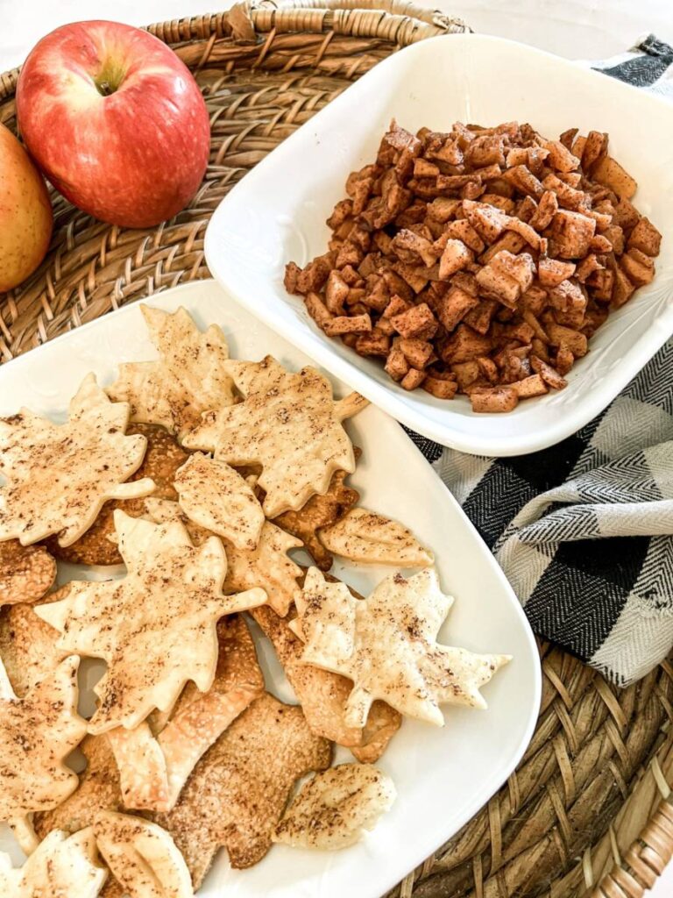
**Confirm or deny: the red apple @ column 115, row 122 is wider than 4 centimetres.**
Yes.

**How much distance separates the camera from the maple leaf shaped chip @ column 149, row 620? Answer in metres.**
~0.410 metres.

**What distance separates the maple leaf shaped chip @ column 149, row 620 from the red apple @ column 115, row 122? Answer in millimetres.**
~181 millimetres.

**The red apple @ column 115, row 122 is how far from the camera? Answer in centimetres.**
~47.4 centimetres.

